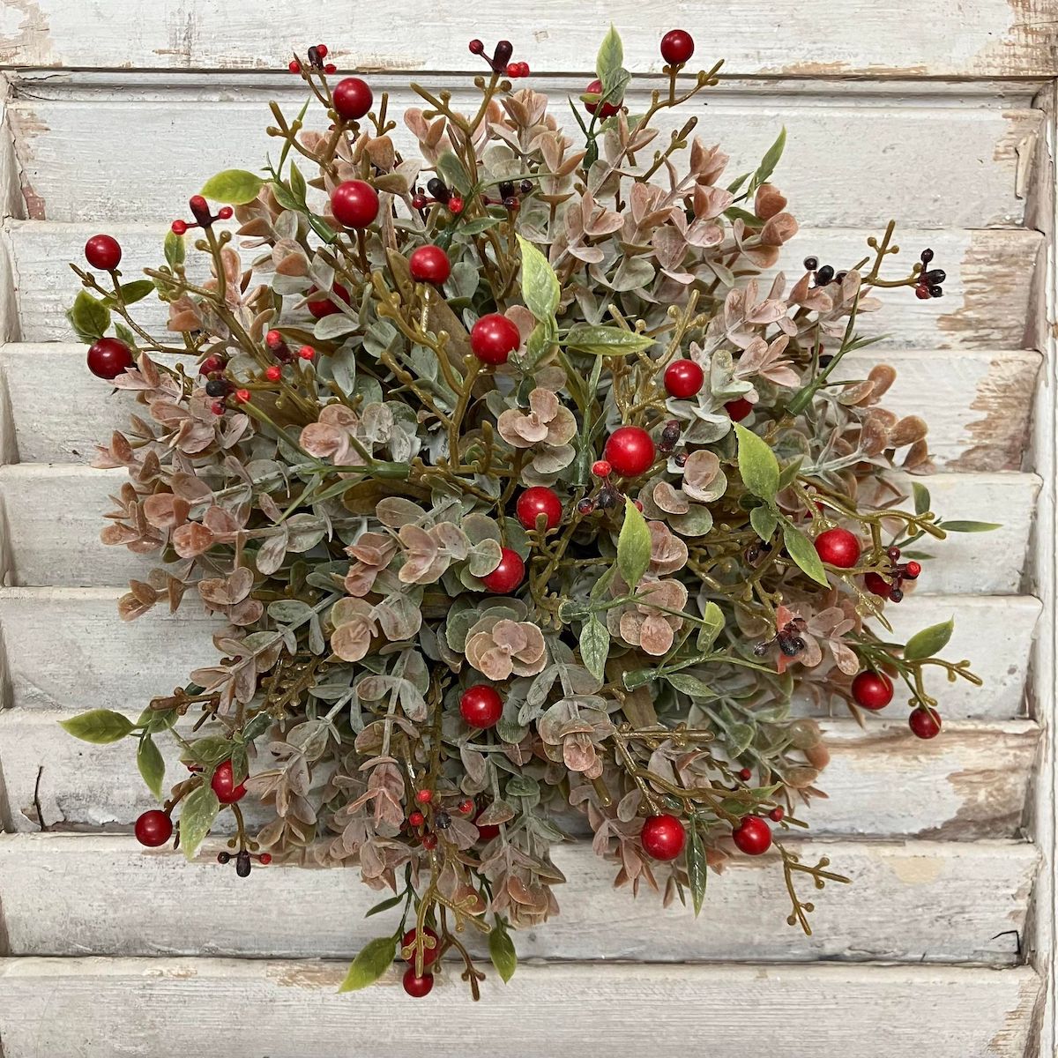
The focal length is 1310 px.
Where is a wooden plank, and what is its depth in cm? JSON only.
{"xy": [905, 316], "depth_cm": 43.6}
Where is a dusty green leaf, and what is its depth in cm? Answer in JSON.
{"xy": [99, 726], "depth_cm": 37.2}
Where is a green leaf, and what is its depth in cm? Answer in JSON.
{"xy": [696, 868], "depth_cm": 37.3}
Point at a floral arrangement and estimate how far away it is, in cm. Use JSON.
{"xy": [509, 503], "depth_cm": 37.7}
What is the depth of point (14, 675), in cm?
43.1
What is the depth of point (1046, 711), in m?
0.434
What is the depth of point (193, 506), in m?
0.369
